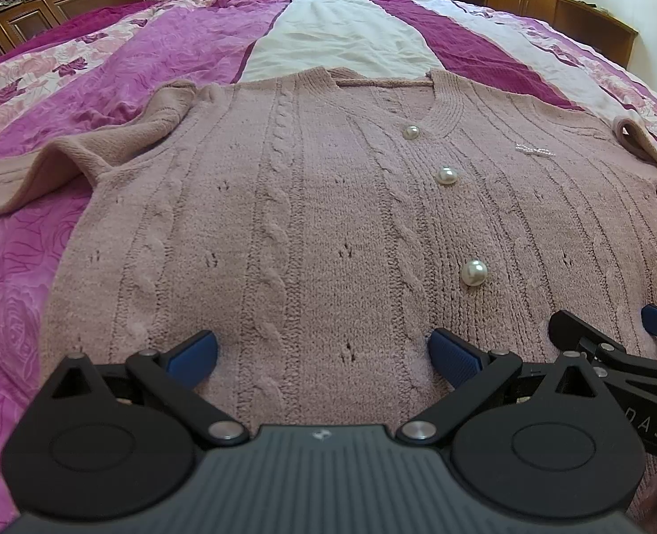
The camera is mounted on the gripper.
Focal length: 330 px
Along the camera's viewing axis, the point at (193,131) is 24.8 centimetres out.
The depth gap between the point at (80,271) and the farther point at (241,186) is 4.8 centimetres.
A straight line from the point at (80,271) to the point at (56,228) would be 6.9 centimetres long.
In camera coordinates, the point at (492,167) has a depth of 20.8 centimetres.
